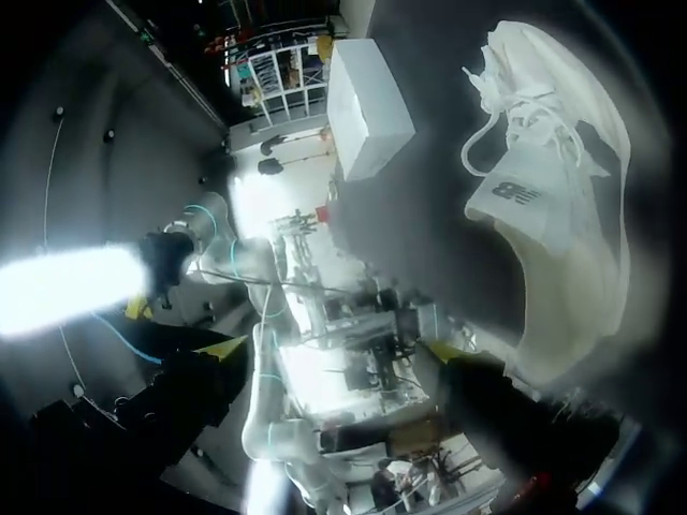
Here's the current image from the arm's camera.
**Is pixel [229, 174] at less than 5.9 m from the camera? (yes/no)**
yes

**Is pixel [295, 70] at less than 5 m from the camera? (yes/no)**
yes

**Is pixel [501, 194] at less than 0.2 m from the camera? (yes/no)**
yes

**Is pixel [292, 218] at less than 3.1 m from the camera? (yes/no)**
yes

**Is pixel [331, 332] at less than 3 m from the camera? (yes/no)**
yes

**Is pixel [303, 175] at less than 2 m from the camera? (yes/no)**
no

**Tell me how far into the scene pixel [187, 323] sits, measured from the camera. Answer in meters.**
2.72 m

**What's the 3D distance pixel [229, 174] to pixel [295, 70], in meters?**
2.78 m

